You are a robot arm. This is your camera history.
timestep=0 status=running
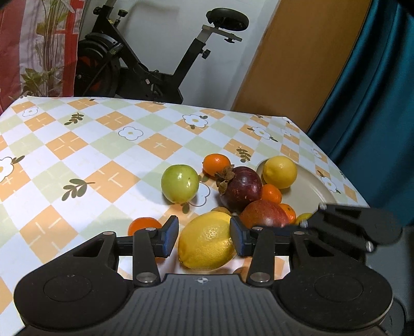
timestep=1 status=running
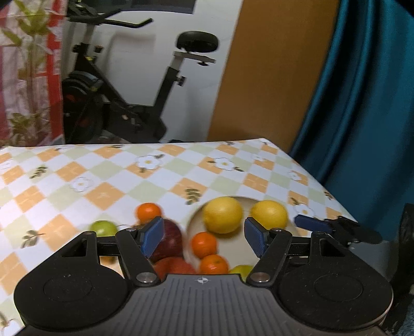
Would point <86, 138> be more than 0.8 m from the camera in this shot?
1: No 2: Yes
2
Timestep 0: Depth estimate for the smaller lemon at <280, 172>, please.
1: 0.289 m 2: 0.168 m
1
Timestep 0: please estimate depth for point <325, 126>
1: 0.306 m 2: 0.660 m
2
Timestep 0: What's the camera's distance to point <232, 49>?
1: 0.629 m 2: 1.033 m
2
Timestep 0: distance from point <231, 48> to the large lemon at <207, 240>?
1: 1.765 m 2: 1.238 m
2
